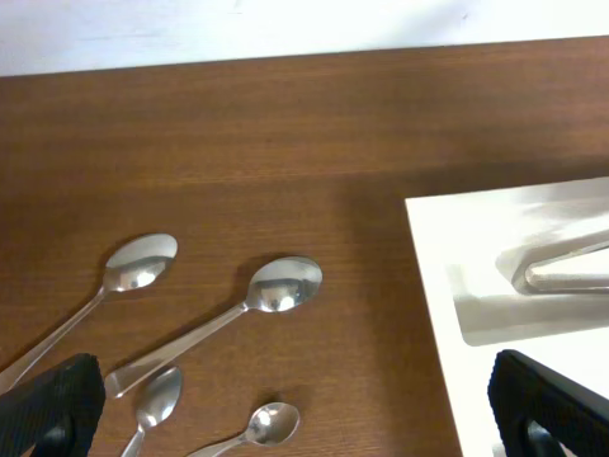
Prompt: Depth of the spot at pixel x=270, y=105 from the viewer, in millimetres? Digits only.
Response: 412

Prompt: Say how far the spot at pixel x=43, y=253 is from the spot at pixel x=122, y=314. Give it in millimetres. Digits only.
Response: 93

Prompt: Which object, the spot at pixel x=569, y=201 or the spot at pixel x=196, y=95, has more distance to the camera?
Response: spot at pixel x=196, y=95

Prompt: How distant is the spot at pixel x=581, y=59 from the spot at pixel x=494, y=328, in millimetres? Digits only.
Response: 319

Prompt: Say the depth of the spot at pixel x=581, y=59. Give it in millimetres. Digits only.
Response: 440

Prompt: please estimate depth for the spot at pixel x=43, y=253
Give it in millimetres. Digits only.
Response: 349

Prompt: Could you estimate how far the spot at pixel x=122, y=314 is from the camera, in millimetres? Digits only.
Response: 329

